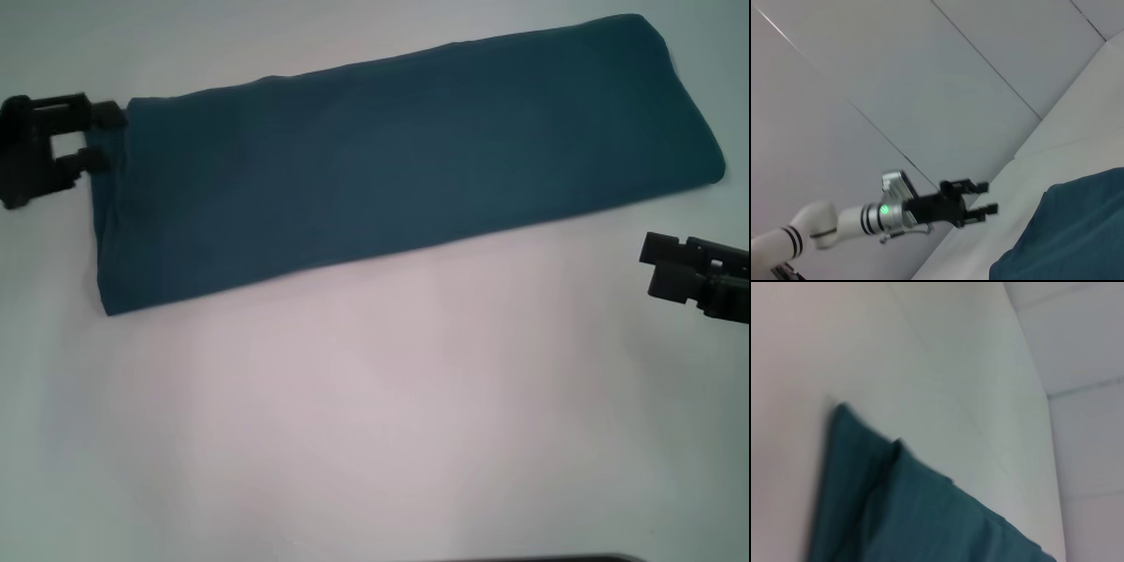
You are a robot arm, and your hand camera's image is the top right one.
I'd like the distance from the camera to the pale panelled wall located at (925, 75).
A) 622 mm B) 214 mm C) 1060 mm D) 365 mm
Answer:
C
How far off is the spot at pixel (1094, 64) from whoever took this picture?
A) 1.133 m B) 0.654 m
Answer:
A
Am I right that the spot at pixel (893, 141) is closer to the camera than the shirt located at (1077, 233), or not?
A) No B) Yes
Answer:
A
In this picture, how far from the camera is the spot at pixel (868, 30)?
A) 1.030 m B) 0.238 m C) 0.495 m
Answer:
A
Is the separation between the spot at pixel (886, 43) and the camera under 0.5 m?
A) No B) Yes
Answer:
A
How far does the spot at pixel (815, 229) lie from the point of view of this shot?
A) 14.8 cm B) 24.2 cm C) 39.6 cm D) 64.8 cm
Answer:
D
